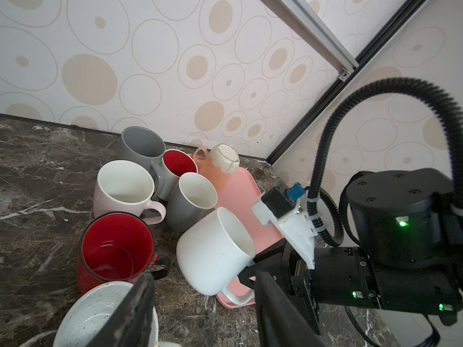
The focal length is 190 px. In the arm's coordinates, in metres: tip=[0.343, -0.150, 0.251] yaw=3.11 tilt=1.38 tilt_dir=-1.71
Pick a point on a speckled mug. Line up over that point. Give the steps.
Speckled mug: at (97, 318)
Going straight down, the gripper lands: below the image
Error right in the image ≈ -0.030 m
Error up in the image ≈ 0.032 m
Image right, in the arm's axes = (cos(yaw), sin(yaw)) = (cos(3.11), sin(3.11)) = (-1.000, 0.032)
Image up, in the arm's axes = (-sin(yaw), cos(yaw)) = (-0.032, -1.000)
Move = error right * image right + error up * image up = -0.030 * (-1.000, 0.032) + 0.032 * (-0.032, -1.000) = (0.029, -0.033) m
Goal = tip + move = (0.343, -0.150) + (0.029, -0.033) = (0.372, -0.183) m
Length of the move = sqrt(0.029^2 + (-0.033)^2) = 0.044 m
Already lined up (within 0.02 m)? 0.044 >= 0.02, so no
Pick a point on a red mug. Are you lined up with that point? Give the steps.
Red mug: at (115, 249)
Going straight down, the gripper lands: below the image
Error right in the image ≈ -0.034 m
Error up in the image ≈ 0.130 m
Image right, in the arm's axes = (cos(yaw), sin(yaw)) = (cos(3.11), sin(3.11)) = (-1.000, 0.032)
Image up, in the arm's axes = (-sin(yaw), cos(yaw)) = (-0.032, -1.000)
Move = error right * image right + error up * image up = -0.034 * (-1.000, 0.032) + 0.130 * (-0.032, -1.000) = (0.030, -0.131) m
Goal = tip + move = (0.343, -0.150) + (0.030, -0.131) = (0.373, -0.281) m
Length of the move = sqrt(0.030^2 + (-0.131)^2) = 0.134 m
Lined up (within 0.02 m)? 0.134 >= 0.02, so no
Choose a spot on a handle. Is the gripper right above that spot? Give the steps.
Handle: at (235, 298)
Going straight down, the gripper lands: below the image
Error right in the image ≈ 0.160 m
Error up in the image ≈ 0.081 m
Image right, in the arm's axes = (cos(yaw), sin(yaw)) = (cos(3.11), sin(3.11)) = (-1.000, 0.032)
Image up, in the arm's axes = (-sin(yaw), cos(yaw)) = (-0.032, -1.000)
Move = error right * image right + error up * image up = 0.160 * (-1.000, 0.032) + 0.081 * (-0.032, -1.000) = (-0.163, -0.076) m
Goal = tip + move = (0.343, -0.150) + (-0.163, -0.076) = (0.180, -0.226) m
Length of the move = sqrt((-0.163)^2 + (-0.076)^2) = 0.180 m
Lined up (within 0.02 m)? 0.180 >= 0.02, so no
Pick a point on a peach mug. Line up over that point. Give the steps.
Peach mug: at (224, 156)
Going straight down, the gripper lands: below the image
Error right in the image ≈ 0.142 m
Error up in the image ≈ 0.381 m
Image right, in the arm's axes = (cos(yaw), sin(yaw)) = (cos(3.11), sin(3.11)) = (-1.000, 0.032)
Image up, in the arm's axes = (-sin(yaw), cos(yaw)) = (-0.032, -1.000)
Move = error right * image right + error up * image up = 0.142 * (-1.000, 0.032) + 0.381 * (-0.032, -1.000) = (-0.154, -0.376) m
Goal = tip + move = (0.343, -0.150) + (-0.154, -0.376) = (0.189, -0.526) m
Length of the move = sqrt((-0.154)^2 + (-0.376)^2) = 0.406 m
Already lined up (within 0.02 m)? 0.406 >= 0.02, so no
